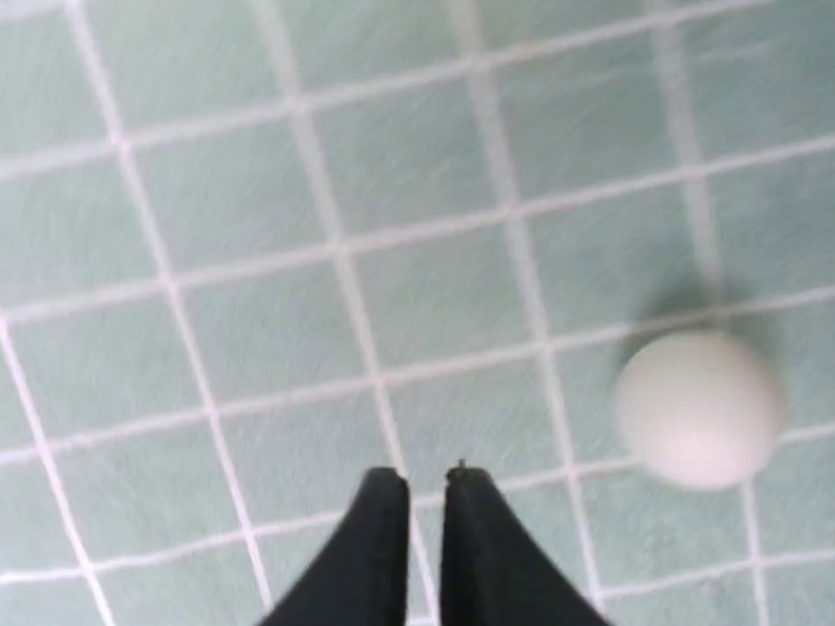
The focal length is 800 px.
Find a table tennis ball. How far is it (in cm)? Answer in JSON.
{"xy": [697, 395], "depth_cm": 21.9}
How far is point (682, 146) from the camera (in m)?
0.206
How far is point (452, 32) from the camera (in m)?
0.201
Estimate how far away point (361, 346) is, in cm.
21.8
